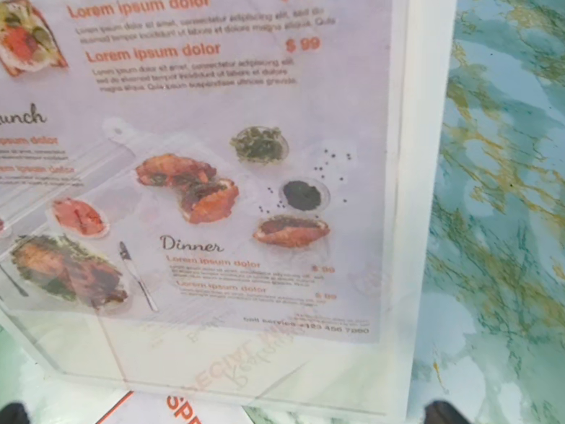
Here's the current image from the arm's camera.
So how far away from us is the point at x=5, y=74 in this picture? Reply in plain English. 14.6 cm.
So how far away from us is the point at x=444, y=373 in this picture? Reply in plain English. 31.0 cm.
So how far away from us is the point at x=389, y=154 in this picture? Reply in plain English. 15.6 cm.
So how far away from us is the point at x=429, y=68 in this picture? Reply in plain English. 13.1 cm.
